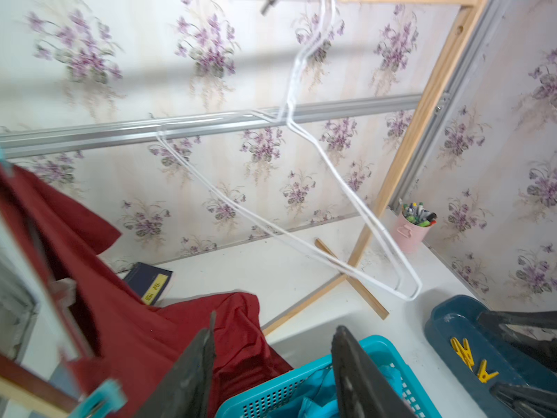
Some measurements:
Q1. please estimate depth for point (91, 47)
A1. Approximately 381 mm.

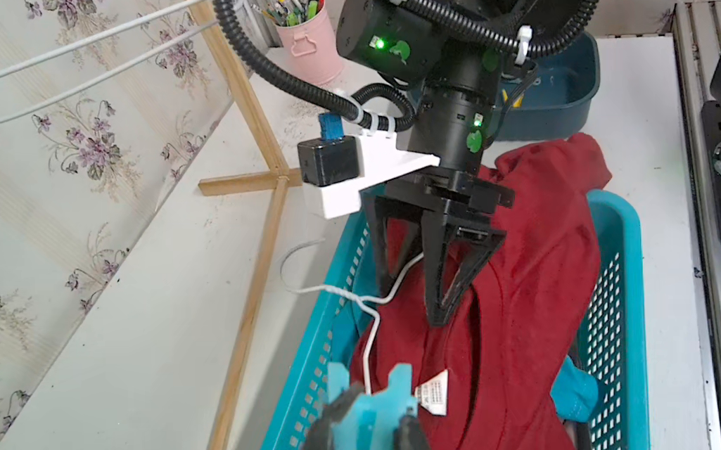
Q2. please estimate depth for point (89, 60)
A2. Approximately 652 mm.

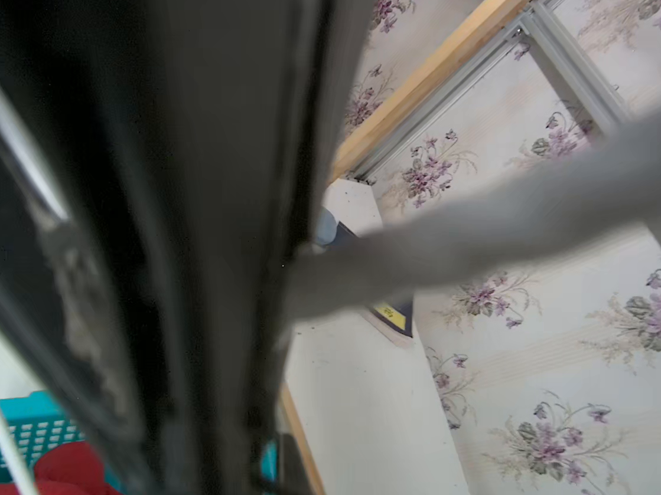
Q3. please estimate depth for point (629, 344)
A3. Approximately 557 mm.

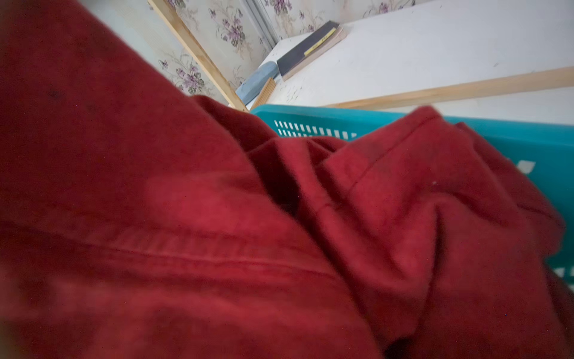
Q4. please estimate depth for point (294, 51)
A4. Approximately 586 mm.

